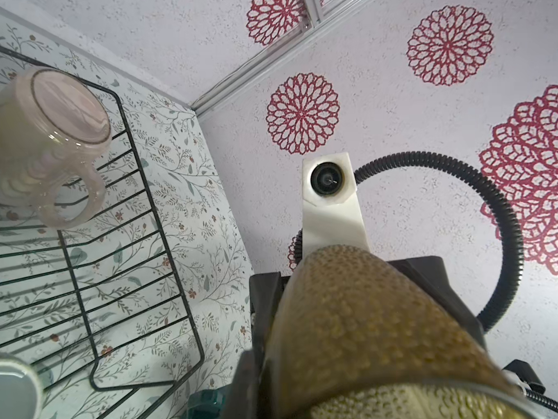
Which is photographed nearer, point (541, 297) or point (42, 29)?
point (42, 29)

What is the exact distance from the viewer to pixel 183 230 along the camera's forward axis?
0.529 m

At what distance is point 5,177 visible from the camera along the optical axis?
241mm

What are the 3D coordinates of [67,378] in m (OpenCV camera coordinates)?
(-0.221, 0.166, 0.283)

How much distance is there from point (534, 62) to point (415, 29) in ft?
0.817

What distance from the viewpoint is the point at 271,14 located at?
64.8 centimetres

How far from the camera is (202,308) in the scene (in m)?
0.500

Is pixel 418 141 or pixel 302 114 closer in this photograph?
pixel 418 141

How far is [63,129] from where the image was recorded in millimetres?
227

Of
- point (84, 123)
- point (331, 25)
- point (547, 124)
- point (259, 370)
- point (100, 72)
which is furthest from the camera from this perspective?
point (331, 25)

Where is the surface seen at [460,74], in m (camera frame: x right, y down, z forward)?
(0.409, -0.285, 0.629)

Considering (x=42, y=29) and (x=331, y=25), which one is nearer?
(x=42, y=29)

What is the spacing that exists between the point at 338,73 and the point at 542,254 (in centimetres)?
59.9

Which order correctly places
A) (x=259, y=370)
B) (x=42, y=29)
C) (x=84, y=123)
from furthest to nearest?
(x=42, y=29), (x=84, y=123), (x=259, y=370)

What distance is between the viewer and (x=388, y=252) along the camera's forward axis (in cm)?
70.1

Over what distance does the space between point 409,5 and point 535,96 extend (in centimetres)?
33.0

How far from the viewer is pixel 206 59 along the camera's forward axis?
691mm

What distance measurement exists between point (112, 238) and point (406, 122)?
659 millimetres

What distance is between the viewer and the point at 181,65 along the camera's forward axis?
2.202 feet

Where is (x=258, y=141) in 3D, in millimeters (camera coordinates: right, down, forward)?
(-61, -185, 800)

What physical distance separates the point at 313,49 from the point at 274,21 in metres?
0.122

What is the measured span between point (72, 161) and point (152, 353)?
26.4 cm

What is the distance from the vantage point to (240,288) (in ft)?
2.068
